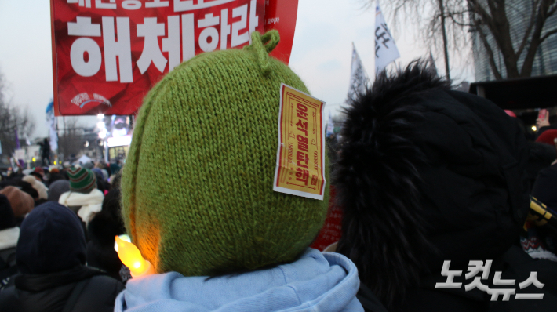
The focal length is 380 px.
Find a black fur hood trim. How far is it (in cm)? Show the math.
Position in the image: (384, 181)
Edges: (380, 299), (389, 75)
Size in pixels = sqrt((389 - 380)^2 + (299 - 75)^2) = 224 px
Actual size ≈ 31.8 cm
Distance = focal length * actual size / size in pixels = 380 * 31.8 / 224 = 53.9 cm
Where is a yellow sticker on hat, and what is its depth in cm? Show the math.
Position in the image: (300, 145)
Edges: (298, 90), (302, 196)
Size in pixels = sqrt((302 - 298)^2 + (196 - 90)^2) = 106 px
Actual size ≈ 11.3 cm
Distance = focal length * actual size / size in pixels = 380 * 11.3 / 106 = 40.5 cm
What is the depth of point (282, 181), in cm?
38.1
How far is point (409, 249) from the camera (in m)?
0.518
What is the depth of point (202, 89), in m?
0.383
